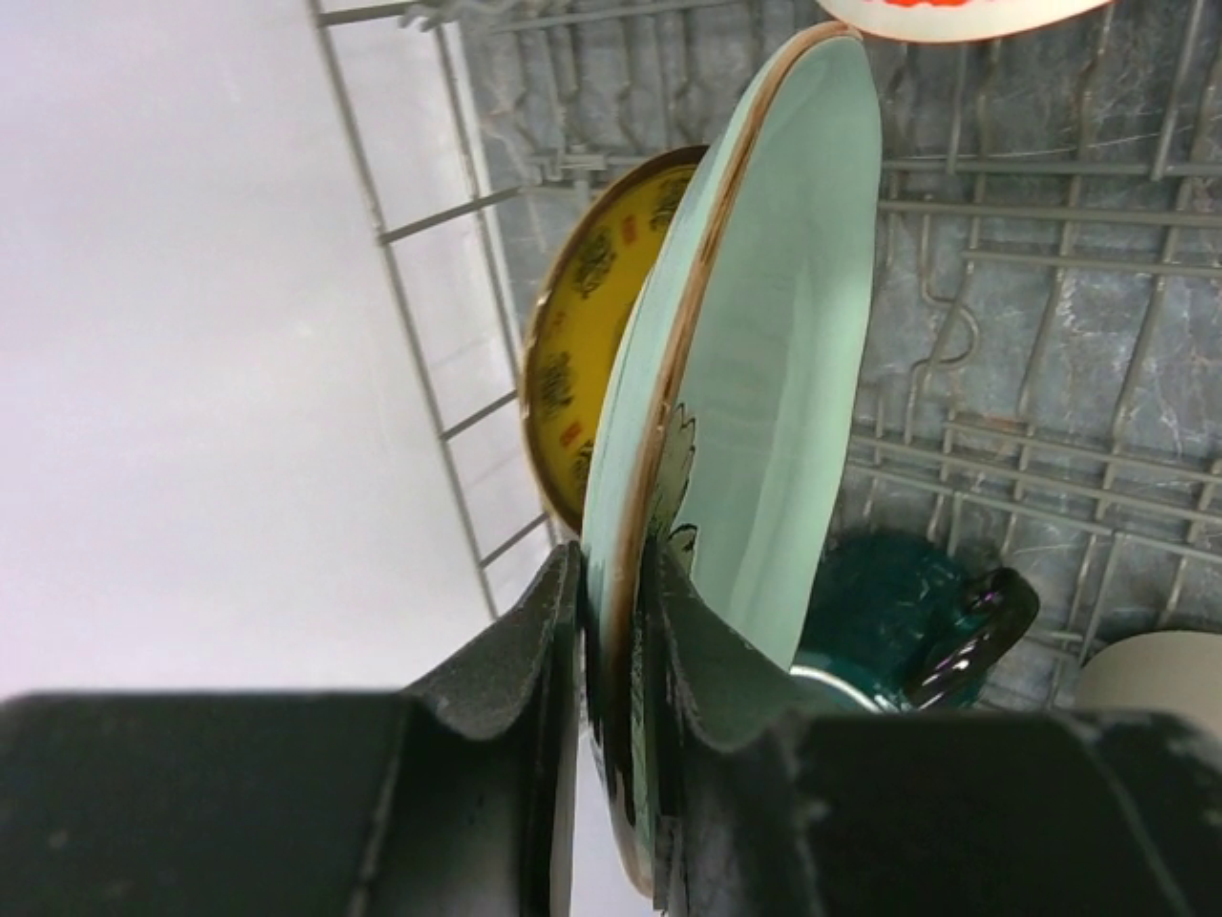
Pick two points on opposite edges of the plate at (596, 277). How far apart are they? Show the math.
True size ≈ 10.6 cm
Edge pixels: (536, 481), (640, 165)
Size in pixels = sqrt((640 - 536)^2 + (481 - 165)^2) = 333 px
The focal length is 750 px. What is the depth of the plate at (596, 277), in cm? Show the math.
Distance = focal length * true size / size in pixels = 750 * 10.6 / 333 = 23.9 cm
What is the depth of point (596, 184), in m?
0.349
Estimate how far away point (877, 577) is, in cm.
31.9
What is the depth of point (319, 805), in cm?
3.1
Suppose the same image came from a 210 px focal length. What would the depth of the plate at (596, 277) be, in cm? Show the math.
Distance = focal length * true size / size in pixels = 210 * 10.6 / 333 = 6.7 cm
